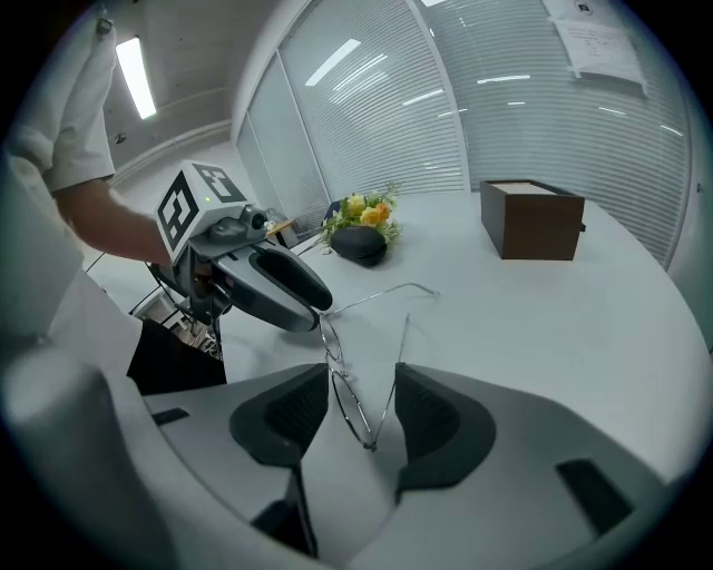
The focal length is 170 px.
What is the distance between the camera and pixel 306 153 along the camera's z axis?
3.988 feet

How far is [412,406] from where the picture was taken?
0.240 feet

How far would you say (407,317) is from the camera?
0.187 metres

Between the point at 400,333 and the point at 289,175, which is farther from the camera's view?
the point at 289,175

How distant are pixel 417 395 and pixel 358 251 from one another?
0.825 feet

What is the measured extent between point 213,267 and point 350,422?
0.173 meters

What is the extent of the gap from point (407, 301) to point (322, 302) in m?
0.105

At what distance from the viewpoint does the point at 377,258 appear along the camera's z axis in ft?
0.970

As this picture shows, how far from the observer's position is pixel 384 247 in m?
0.295

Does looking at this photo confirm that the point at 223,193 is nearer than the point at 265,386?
No

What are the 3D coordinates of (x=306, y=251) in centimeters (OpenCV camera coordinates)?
(-17.2, -10.8, 52.4)

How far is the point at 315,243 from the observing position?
1.754 feet

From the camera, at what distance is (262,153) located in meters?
1.691

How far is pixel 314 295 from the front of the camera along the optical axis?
0.192 m

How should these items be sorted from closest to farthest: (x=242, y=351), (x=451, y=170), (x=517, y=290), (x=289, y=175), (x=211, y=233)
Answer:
(x=211, y=233) → (x=517, y=290) → (x=242, y=351) → (x=451, y=170) → (x=289, y=175)

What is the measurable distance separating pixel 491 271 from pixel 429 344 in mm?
149

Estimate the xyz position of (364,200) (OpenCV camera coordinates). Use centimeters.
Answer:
(1.1, -20.0, 37.8)
